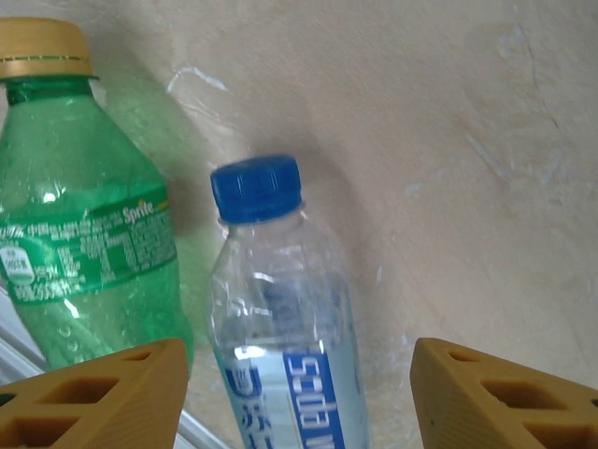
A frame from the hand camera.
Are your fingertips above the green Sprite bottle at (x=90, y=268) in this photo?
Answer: No.
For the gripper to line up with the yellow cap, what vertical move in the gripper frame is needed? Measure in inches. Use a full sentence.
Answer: On the wrist cam picture, the yellow cap is away from where the fingers aim, vertically, by 2.8 inches up.
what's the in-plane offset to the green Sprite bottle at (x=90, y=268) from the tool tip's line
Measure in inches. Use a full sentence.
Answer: For a straight-on approach to the green Sprite bottle at (x=90, y=268), shift the end effector 2.8 inches left and 0.1 inches up.
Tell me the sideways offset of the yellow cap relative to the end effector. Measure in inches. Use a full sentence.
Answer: The sideways correction needed to align the end effector with the yellow cap is 3.3 inches left.
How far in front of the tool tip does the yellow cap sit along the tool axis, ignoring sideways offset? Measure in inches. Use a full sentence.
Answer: The forward offset of the yellow cap from the gripper's fingertips along the gripper's pointing direction is 2.3 inches.
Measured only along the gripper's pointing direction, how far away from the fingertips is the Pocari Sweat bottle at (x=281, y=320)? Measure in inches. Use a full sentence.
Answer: Ignoring sideways offset, the Pocari Sweat bottle at (x=281, y=320) is ahead of the fingertips along the gripper's axis by 1.2 inches.
